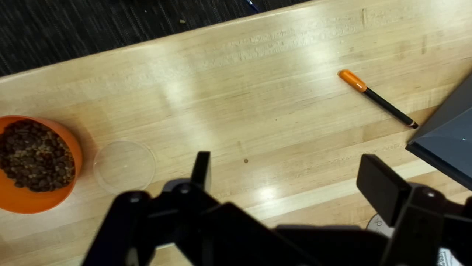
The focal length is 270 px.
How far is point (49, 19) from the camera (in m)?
1.133
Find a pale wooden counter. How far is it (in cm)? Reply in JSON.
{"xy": [254, 103], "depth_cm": 36.8}
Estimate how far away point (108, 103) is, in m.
0.345
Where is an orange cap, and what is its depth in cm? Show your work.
Pixel: (353, 81)
Edge pixels: (340, 70), (365, 90)
Apparent span = √((365 − 340)² + (90 − 70)²) = 32 px
Actual span ≈ 4.3 cm
Distance from the camera = focal length × actual span ÷ apparent span = 270 × 4.3 ÷ 32 = 36.3 cm
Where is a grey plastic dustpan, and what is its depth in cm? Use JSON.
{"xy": [451, 137], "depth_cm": 40.6}
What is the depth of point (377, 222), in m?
0.437
